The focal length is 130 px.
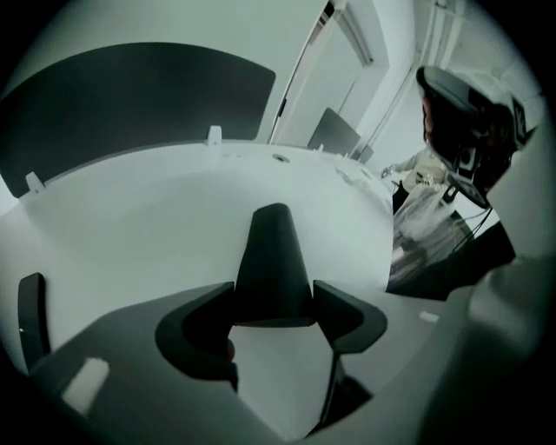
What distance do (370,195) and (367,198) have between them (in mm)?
112

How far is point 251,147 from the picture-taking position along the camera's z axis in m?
0.421

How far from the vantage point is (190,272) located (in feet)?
0.447

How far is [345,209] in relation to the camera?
37.7 centimetres

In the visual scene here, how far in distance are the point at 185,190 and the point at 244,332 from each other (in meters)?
0.237

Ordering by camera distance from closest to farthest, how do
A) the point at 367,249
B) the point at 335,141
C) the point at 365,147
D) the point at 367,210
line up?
1. the point at 367,249
2. the point at 367,210
3. the point at 335,141
4. the point at 365,147

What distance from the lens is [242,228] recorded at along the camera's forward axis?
20.4 centimetres

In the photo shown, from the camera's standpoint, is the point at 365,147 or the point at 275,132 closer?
the point at 275,132

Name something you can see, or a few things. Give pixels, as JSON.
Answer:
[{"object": "case", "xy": [274, 261]}]

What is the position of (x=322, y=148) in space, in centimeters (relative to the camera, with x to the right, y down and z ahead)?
(29.1, -46.5, 73.9)

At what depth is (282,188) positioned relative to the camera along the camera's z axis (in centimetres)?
31.8

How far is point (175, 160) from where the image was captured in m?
0.243

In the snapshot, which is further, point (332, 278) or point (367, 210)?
point (367, 210)

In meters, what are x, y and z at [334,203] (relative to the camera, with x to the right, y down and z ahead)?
(0.171, -0.054, 0.369)

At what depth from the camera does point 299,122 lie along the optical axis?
0.821 meters

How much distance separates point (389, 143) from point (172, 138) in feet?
9.688

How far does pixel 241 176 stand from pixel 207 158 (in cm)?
10.7

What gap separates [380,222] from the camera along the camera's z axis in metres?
0.436
